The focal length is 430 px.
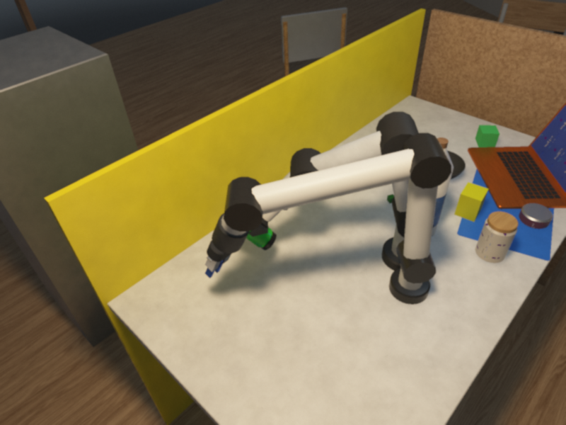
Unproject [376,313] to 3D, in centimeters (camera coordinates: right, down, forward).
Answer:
(23.7, 25.5, 108.6)

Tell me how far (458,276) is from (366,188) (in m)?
0.49

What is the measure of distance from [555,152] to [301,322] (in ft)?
3.49

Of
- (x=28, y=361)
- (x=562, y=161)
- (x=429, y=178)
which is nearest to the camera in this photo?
(x=429, y=178)

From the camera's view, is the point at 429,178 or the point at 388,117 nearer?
the point at 429,178

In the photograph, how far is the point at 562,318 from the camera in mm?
1935

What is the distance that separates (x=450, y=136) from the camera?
5.490 ft

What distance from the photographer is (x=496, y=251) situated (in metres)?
1.15

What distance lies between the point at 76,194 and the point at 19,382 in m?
1.33

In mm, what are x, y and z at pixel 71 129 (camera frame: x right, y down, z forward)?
(-692, -272, 1406)

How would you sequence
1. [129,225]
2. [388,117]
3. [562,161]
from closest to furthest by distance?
1. [388,117]
2. [129,225]
3. [562,161]

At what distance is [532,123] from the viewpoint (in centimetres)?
172.1

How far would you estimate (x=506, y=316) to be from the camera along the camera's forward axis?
1.06m

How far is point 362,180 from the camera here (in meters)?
0.84

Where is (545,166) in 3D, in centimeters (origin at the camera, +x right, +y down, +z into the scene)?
(90.4, -15.9, 147.7)

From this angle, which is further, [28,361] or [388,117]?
[28,361]

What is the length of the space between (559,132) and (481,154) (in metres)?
0.25

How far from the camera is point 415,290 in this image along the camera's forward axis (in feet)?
3.58

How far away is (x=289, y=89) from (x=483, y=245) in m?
0.71

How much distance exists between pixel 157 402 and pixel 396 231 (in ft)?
3.45

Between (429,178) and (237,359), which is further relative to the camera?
(237,359)

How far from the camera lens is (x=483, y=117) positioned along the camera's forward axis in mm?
1848

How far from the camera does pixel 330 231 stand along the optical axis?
130.9 cm
